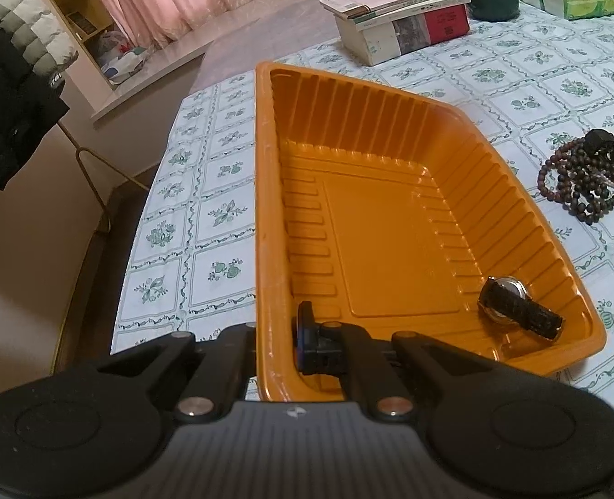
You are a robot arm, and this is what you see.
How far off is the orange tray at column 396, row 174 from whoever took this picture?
Approximately 29.9 cm.

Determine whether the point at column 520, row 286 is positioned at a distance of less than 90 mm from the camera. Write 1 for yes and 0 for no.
0

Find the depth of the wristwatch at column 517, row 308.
Approximately 18.1 cm.

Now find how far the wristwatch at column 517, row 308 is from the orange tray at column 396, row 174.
Approximately 16.6 cm.

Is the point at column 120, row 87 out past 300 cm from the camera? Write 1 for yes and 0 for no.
0

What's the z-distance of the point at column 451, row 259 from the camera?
Approximately 24.6 cm.

